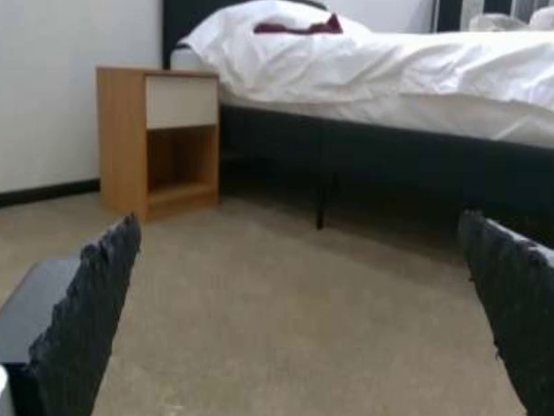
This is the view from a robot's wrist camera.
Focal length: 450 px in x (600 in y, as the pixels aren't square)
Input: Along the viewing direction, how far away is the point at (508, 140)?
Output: 130.5 cm.
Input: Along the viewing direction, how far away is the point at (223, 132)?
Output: 201.5 cm.
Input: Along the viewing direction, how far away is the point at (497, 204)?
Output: 134.9 cm.
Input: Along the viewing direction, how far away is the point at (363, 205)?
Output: 210.6 cm.
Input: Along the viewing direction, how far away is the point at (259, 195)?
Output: 216.8 cm.
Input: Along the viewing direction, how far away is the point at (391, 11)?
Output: 416.6 cm.
